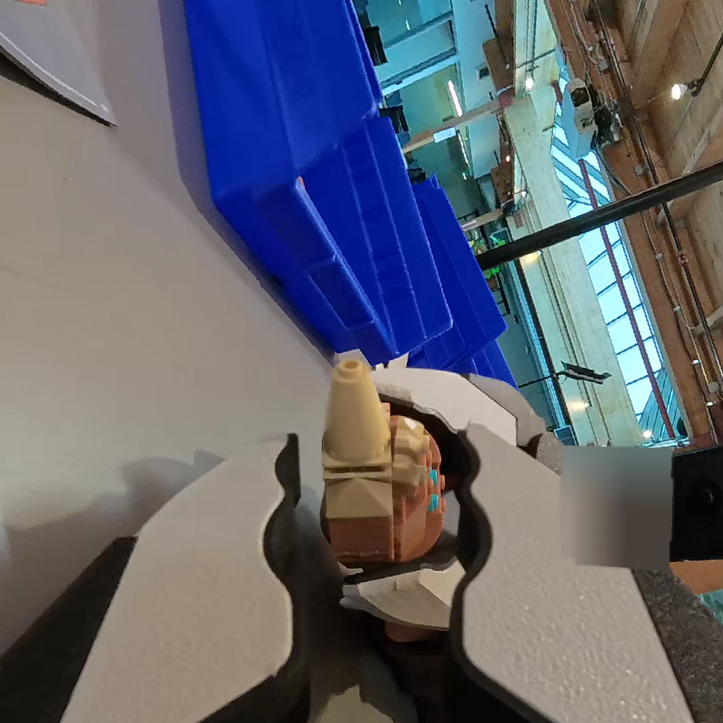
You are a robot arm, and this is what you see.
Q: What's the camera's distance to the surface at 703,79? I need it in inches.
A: 193.8 in
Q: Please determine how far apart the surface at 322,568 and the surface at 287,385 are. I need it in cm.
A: 11.6 cm
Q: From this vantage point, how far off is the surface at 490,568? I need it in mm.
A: 81 mm
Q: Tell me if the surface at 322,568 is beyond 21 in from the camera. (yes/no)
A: No
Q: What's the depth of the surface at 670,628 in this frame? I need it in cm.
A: 6.9 cm
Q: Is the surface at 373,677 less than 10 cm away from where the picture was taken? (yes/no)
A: No
